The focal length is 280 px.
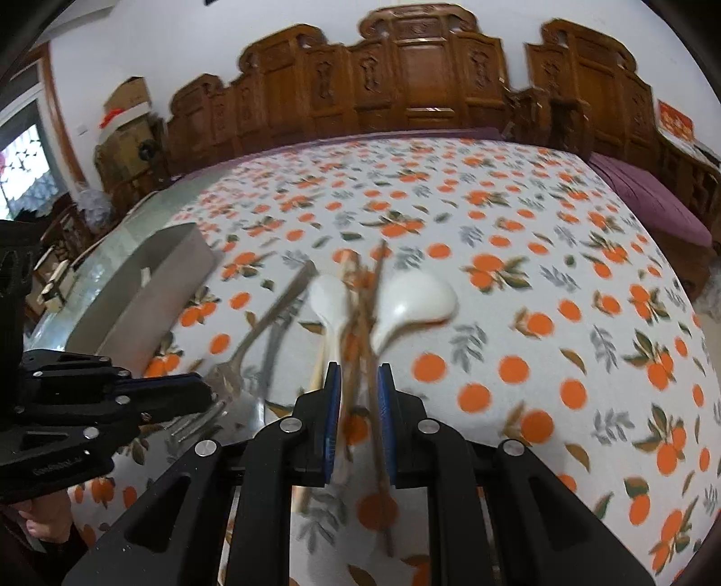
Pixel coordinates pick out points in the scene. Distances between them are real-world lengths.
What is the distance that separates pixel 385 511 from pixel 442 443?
7.6 centimetres

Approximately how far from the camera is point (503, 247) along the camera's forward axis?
0.227 meters

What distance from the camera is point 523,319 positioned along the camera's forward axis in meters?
0.172

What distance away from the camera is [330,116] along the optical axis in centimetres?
108.3

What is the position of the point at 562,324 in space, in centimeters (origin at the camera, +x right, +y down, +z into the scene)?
(14.7, 1.4, 16.1)

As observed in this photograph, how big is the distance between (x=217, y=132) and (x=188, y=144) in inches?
12.62

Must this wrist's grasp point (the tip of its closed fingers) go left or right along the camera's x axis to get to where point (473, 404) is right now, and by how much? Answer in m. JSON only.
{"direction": "right", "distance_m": 0.064}

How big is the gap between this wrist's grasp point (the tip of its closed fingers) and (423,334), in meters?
0.069

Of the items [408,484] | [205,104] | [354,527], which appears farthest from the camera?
[205,104]

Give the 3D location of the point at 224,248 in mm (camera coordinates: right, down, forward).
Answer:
(-172, -71, 321)

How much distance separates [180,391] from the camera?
11.2cm

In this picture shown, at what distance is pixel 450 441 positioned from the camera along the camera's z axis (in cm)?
7.1

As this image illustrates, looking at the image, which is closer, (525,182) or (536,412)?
(536,412)

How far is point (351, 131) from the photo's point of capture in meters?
1.097

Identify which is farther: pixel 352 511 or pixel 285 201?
pixel 285 201

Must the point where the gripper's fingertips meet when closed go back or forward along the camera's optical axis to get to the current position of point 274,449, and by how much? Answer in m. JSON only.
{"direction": "back", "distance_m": 0.062}

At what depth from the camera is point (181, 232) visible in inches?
11.45

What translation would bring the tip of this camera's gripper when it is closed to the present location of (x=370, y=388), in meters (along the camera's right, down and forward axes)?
(0.006, 0.014, 0.032)

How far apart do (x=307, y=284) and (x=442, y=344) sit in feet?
0.411

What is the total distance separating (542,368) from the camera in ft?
0.474

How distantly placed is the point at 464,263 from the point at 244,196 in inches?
15.82

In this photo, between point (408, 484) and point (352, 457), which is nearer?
point (408, 484)

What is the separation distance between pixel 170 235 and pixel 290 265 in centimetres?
19.5

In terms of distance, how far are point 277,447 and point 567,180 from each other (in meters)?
0.495

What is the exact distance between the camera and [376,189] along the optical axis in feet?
1.141

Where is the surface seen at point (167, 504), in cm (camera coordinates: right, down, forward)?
(-4.8, 5.0, 4.3)

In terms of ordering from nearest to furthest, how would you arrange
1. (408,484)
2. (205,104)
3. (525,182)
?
(408,484) < (525,182) < (205,104)
